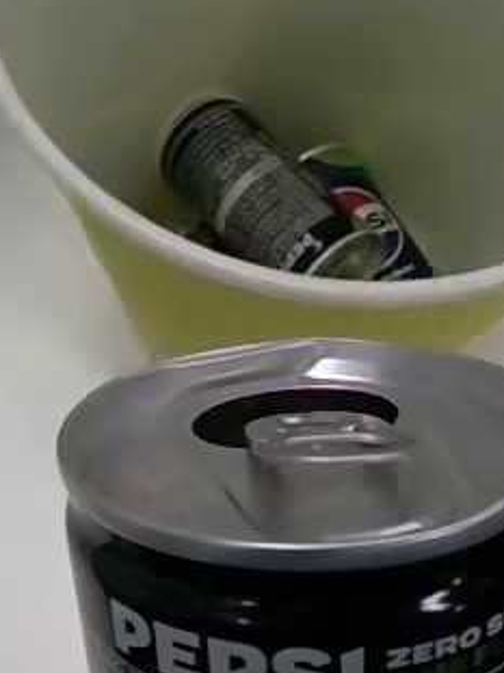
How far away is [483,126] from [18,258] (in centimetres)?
24.3

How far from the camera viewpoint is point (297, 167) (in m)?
0.39

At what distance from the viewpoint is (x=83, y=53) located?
0.32 m

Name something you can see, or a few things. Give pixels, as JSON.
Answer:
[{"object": "can", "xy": [319, 665]}]

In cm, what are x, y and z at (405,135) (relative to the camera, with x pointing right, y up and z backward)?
(7.5, 9.7, -41.8)

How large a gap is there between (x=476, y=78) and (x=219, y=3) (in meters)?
0.11

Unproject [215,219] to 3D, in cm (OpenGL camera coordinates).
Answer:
(-1.6, 5.2, -39.1)

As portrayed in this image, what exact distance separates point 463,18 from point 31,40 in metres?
0.18

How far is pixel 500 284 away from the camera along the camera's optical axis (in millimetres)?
204

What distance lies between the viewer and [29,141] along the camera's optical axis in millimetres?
214

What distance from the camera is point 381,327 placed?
0.727 ft

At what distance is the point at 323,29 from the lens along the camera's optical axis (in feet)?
1.27

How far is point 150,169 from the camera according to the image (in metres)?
0.41

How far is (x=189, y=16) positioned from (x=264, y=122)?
80mm

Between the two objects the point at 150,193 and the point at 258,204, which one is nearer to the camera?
the point at 258,204

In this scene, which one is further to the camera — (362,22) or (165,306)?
(362,22)

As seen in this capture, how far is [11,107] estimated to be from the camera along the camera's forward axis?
0.714 ft
